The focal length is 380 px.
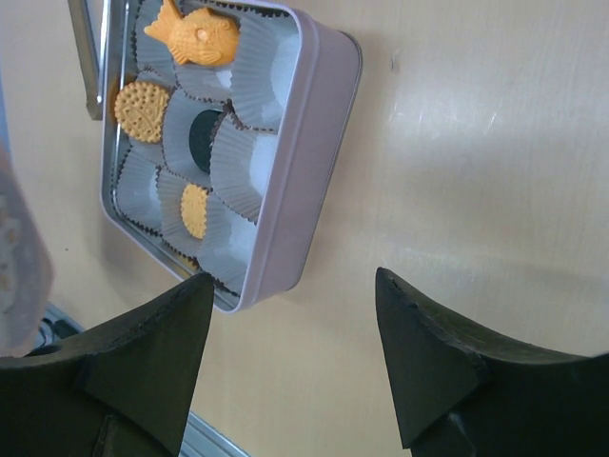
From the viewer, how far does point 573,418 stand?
0.145 ft

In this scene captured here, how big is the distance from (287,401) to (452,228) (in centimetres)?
19.9

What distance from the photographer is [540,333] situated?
0.19 meters

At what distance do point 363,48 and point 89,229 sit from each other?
15.75 inches

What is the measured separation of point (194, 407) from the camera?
15.66 inches

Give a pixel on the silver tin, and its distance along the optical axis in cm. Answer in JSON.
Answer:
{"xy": [324, 143], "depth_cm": 22.2}

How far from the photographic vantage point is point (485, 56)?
178 mm

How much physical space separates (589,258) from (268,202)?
15.6 centimetres

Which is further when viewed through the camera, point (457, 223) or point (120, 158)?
point (120, 158)

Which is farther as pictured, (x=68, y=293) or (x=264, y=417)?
(x=68, y=293)

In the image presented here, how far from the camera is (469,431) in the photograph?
0.07 meters

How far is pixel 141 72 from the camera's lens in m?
0.30

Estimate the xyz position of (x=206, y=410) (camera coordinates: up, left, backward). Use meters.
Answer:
(-0.184, 0.102, -0.384)

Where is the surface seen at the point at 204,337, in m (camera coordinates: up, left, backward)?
(-0.038, 0.037, -0.136)

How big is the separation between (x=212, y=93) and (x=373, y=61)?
4.38 inches

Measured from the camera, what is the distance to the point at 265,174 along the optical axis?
0.26 meters

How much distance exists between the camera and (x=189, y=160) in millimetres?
284

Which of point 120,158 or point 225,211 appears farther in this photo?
point 120,158
